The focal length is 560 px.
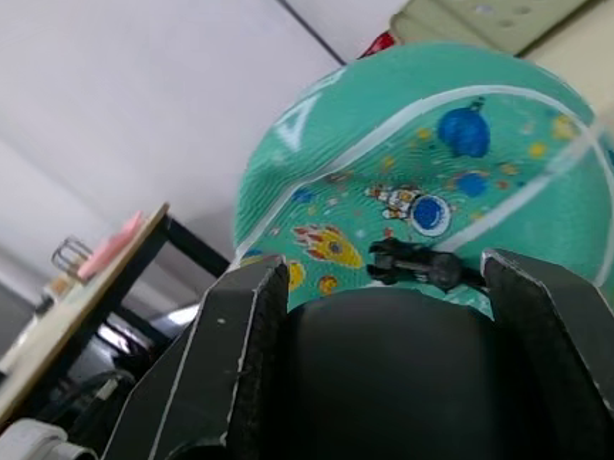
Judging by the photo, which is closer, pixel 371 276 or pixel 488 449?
pixel 488 449

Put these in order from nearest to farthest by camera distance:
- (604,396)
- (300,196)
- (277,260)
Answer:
(604,396), (277,260), (300,196)

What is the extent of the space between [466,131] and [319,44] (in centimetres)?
91.6

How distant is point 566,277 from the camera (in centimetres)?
7.3

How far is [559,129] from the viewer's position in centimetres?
18.3

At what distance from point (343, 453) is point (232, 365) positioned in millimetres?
16

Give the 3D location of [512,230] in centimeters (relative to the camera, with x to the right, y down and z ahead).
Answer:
(7.0, 0.0, 18.7)

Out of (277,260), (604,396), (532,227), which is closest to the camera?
(604,396)

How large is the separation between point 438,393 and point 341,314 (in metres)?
0.018

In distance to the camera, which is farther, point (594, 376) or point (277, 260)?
point (277, 260)

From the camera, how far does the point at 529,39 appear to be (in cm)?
45.9

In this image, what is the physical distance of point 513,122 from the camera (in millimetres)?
184

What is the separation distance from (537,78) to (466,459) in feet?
0.556

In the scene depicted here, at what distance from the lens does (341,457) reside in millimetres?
63

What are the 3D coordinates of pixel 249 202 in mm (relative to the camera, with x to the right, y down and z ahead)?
(-26, -13, 254)

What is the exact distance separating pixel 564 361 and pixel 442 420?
1.6 cm

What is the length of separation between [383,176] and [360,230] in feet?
0.095

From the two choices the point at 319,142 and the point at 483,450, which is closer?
the point at 483,450

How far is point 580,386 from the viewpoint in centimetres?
5.9

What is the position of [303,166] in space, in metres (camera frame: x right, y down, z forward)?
(-0.001, -0.025, 0.225)

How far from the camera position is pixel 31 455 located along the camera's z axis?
6.73 inches

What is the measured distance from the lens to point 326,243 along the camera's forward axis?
240mm

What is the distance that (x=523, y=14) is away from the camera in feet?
1.470
